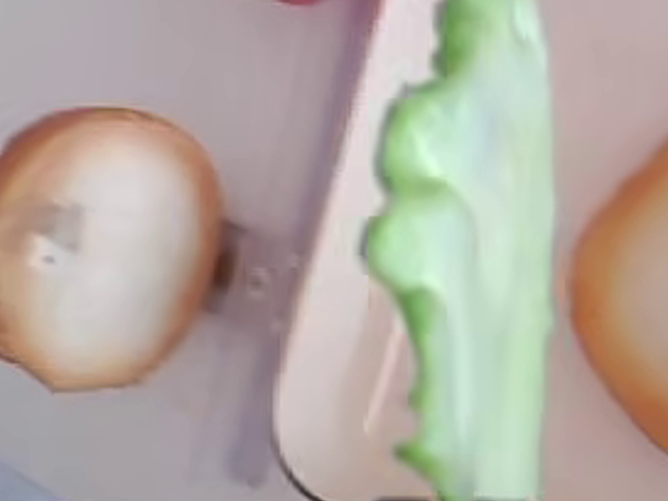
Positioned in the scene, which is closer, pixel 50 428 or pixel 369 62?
pixel 369 62

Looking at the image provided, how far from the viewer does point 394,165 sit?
0.387 feet

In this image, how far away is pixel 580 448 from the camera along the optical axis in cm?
35.4

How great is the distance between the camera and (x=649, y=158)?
350mm

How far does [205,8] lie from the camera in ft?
1.532

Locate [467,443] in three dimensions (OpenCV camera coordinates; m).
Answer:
(0.013, 0.019, 0.116)

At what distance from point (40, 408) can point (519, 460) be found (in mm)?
400

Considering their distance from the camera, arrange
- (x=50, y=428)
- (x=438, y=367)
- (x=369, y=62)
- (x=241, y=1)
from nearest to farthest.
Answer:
1. (x=438, y=367)
2. (x=369, y=62)
3. (x=241, y=1)
4. (x=50, y=428)

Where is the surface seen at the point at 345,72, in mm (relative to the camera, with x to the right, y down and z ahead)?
(4, -62, 424)

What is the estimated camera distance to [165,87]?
0.476 meters

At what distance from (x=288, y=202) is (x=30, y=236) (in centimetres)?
9.6

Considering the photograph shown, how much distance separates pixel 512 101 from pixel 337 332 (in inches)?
10.95

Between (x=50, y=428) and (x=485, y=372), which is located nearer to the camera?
(x=485, y=372)

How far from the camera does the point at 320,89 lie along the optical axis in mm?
430

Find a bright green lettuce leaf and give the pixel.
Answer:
[472,227]

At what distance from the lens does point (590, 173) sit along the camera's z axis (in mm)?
362

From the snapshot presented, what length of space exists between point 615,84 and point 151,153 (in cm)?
15.3

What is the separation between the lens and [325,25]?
43.1cm
